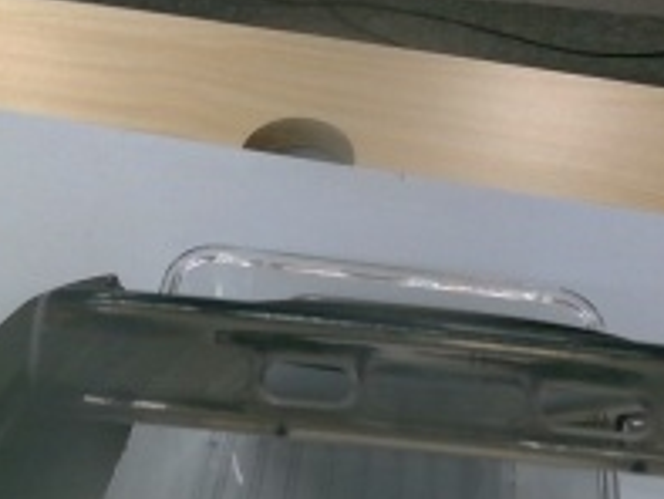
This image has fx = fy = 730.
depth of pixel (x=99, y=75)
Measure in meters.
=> Pixel (x=99, y=75) sits about 0.348 m away.
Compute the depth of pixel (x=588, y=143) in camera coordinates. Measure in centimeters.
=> Roughly 33.0 cm from the viewpoint.
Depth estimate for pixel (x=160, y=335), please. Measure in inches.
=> Looks like 3.0 in.
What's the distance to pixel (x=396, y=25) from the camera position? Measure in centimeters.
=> About 148.2 cm.
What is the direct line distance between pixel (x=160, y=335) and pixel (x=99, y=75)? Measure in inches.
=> 11.8 in or so.
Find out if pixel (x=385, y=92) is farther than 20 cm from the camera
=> yes
